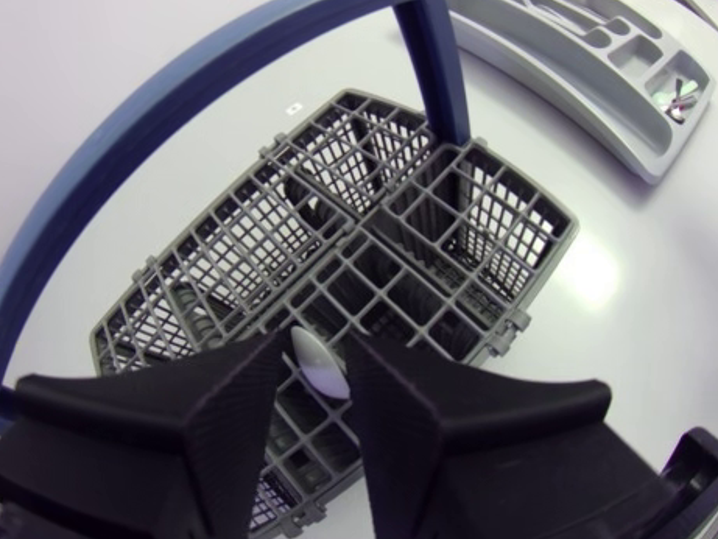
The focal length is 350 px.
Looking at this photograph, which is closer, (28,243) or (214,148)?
(28,243)

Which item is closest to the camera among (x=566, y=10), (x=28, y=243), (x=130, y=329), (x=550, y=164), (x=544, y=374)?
(x=28, y=243)

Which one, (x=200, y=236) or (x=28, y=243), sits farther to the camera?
(x=200, y=236)

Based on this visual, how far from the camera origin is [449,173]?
0.151 meters

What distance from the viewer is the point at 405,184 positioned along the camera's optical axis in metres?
0.151

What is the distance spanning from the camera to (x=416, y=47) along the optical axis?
0.107 m

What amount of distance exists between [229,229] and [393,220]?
8.0 centimetres

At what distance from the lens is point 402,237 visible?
15.2 cm

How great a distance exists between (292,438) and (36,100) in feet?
2.024

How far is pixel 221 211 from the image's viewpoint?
6.74 inches

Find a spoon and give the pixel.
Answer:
(318,374)

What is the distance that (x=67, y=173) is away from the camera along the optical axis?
0.179 feet

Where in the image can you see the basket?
(454, 226)

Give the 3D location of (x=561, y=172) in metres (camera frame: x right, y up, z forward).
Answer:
(0.180, 0.080, 0.265)

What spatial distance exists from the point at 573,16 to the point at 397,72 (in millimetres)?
287

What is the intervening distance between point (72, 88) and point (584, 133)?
0.696 meters

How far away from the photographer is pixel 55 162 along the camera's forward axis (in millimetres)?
427

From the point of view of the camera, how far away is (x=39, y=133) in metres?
0.371

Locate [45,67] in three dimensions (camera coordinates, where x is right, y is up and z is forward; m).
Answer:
(-0.467, 0.306, 0.308)
